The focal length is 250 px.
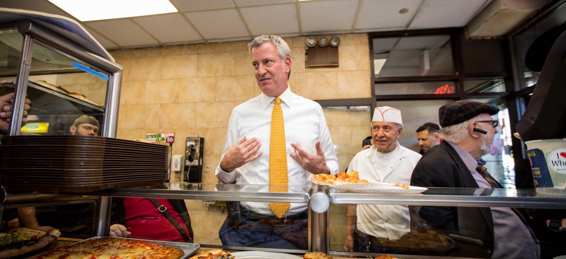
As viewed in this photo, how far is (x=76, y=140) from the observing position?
2.73ft

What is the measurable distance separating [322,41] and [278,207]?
337 centimetres

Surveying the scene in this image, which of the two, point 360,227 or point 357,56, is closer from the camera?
point 360,227

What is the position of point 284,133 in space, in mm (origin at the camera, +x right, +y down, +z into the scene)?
(11, 25, 1723)

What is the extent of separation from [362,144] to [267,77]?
2498mm

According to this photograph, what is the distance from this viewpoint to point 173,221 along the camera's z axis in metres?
1.42

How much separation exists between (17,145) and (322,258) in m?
1.14

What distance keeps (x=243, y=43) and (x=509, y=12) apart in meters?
3.83

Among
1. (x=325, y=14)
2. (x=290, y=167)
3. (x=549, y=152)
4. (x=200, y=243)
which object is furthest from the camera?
(x=325, y=14)

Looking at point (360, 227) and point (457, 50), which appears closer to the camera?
point (360, 227)

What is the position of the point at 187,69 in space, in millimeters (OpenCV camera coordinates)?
(-1714, -1085, 4512)

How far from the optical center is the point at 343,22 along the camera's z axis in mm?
3848

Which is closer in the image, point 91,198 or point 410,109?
point 91,198

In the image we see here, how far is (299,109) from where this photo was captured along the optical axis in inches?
72.4

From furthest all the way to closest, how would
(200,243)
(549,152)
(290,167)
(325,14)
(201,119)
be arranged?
1. (201,119)
2. (325,14)
3. (290,167)
4. (200,243)
5. (549,152)

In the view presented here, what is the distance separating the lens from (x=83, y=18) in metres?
3.66

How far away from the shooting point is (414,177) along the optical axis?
1.68 metres

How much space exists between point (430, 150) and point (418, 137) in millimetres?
2032

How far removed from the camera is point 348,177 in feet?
3.79

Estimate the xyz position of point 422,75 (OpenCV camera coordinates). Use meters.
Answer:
(2.28, -0.88, 4.09)

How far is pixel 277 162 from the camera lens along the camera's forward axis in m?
1.63

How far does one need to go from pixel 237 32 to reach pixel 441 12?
306cm

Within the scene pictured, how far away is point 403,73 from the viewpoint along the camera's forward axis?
14.0 ft
